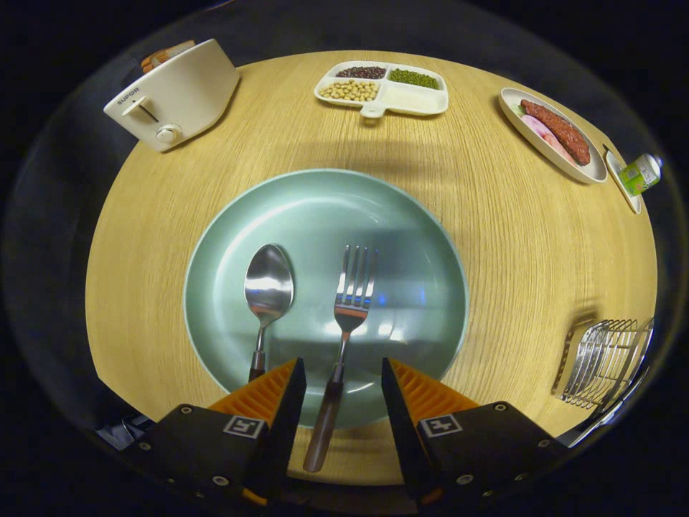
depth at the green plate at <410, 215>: 16.2 centimeters
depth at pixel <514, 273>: 17.0 centimeters
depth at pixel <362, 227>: 17.7 centimeters
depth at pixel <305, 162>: 20.9 centimeters
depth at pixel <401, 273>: 16.8 centimeters
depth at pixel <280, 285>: 16.8 centimeters
